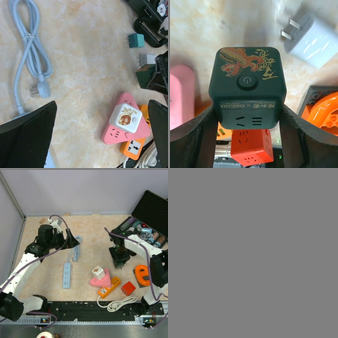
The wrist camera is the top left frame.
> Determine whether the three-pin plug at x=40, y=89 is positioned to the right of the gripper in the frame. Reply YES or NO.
NO
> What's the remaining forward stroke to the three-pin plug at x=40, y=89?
The approach depth from the fingertips to the three-pin plug at x=40, y=89 is about 10.3cm.
